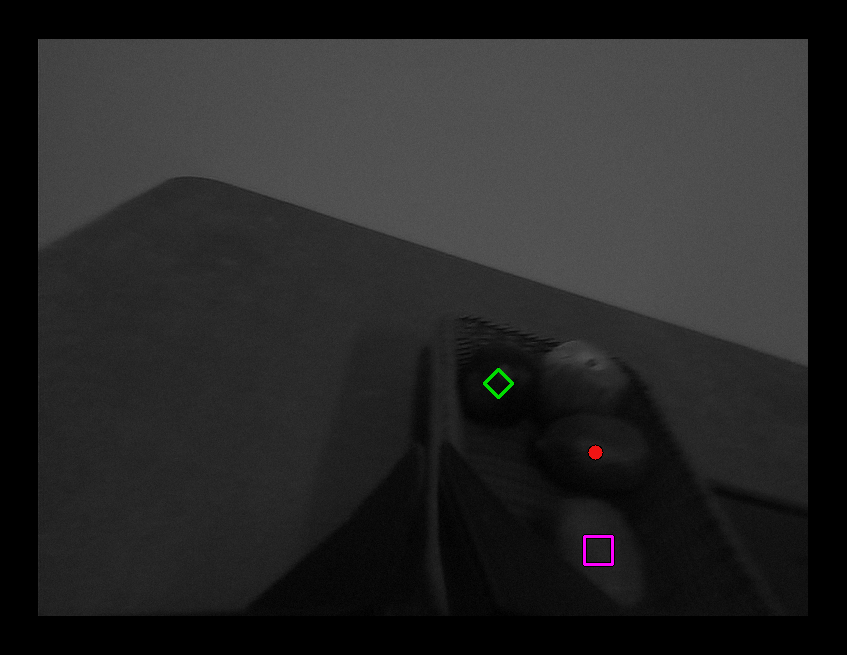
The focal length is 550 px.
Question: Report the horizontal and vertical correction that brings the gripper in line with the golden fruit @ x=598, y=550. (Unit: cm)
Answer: 8.8 right, 14.5 down

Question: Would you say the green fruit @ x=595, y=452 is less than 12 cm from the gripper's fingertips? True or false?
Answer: False.

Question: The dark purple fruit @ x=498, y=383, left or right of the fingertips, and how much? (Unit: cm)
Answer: 4.8 right

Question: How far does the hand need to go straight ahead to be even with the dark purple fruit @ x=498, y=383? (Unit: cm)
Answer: 26.1

